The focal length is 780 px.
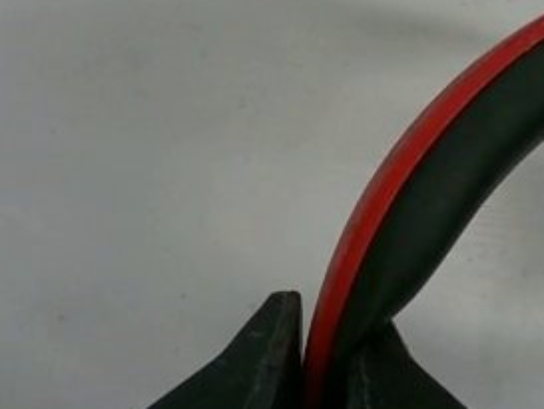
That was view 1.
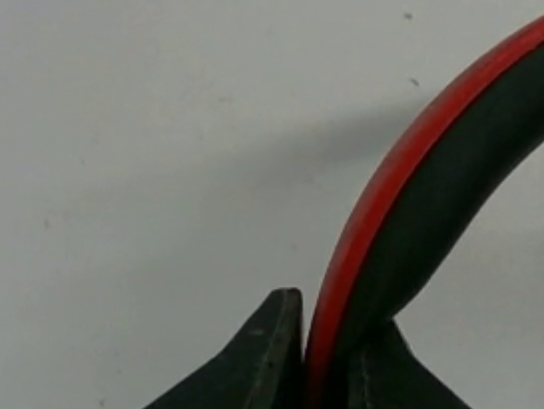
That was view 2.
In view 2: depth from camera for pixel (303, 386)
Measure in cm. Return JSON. {"value_cm": 11.6}
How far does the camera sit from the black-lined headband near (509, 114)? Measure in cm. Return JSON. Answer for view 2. {"value_cm": 11.7}
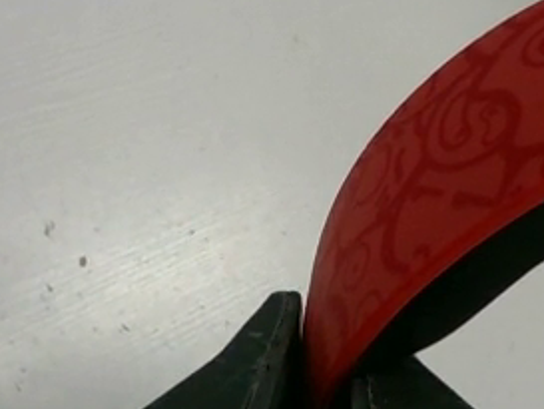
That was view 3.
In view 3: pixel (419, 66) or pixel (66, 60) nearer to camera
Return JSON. {"value": "pixel (66, 60)"}
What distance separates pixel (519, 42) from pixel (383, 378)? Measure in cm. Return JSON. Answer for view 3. {"value_cm": 4.8}
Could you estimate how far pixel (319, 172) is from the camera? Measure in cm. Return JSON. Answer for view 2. {"value_cm": 34.6}
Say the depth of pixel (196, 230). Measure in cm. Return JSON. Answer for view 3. {"value_cm": 50.1}
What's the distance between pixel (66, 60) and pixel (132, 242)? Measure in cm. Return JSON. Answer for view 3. {"value_cm": 11.6}
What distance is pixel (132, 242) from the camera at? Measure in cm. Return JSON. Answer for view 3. {"value_cm": 48.1}
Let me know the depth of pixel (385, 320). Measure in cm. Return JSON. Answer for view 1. {"value_cm": 12.0}
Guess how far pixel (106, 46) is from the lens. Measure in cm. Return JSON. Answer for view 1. {"value_cm": 35.1}
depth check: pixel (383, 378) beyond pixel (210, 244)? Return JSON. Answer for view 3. {"value": false}
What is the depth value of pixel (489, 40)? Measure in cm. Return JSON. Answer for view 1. {"value_cm": 33.7}
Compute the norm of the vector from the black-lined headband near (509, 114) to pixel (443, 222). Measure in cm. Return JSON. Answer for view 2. {"value_cm": 1.9}
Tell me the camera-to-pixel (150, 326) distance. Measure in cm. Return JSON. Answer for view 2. {"value_cm": 38.0}
